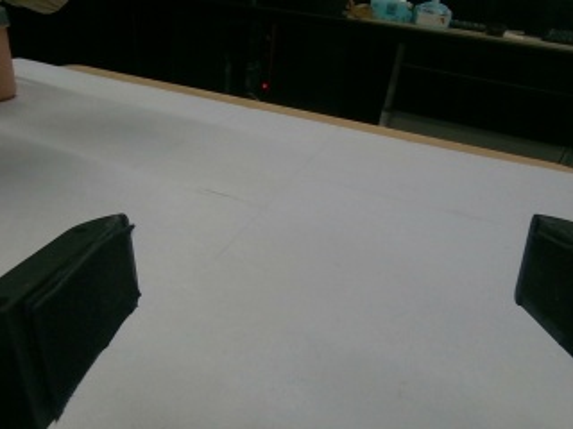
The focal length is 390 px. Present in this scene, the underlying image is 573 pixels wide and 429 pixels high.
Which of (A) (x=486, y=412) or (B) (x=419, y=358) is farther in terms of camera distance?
(B) (x=419, y=358)

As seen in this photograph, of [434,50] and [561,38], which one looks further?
[434,50]

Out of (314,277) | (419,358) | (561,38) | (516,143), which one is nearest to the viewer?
(419,358)

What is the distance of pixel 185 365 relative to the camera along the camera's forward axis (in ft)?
0.531

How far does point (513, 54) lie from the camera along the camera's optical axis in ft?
3.936

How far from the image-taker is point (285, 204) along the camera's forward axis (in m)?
0.284

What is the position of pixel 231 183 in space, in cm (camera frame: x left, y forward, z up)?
(4.3, 30.6, 2.5)

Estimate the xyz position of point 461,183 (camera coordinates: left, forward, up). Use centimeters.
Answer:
(-15.6, 34.4, 2.8)

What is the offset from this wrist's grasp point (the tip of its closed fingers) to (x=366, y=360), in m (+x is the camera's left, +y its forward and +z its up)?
(-0.025, 0.059, -0.058)

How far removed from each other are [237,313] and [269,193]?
125 mm

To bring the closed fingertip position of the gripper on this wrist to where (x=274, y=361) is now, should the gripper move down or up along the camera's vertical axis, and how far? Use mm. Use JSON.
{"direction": "down", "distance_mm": 57}

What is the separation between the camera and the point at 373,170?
0.351m

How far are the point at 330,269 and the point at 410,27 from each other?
48.20 inches

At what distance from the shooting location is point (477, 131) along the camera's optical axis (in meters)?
1.506

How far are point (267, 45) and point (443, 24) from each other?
816mm

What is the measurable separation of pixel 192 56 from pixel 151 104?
1396 millimetres

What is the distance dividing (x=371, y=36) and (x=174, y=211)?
4.041 feet

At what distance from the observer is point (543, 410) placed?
0.516 ft

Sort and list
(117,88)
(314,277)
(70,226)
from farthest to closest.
(117,88) → (70,226) → (314,277)

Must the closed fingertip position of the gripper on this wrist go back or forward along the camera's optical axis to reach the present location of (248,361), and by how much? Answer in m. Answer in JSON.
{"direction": "forward", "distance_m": 0.054}

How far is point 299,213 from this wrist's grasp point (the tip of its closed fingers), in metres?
0.164

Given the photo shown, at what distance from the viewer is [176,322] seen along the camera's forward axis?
0.181m

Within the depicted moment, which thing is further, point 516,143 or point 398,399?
point 516,143

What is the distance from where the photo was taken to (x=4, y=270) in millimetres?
200

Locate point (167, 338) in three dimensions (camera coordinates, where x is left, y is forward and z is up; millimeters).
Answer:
(53, 173, -55)

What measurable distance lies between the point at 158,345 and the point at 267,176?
182mm

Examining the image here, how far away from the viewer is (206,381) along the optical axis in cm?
15.6
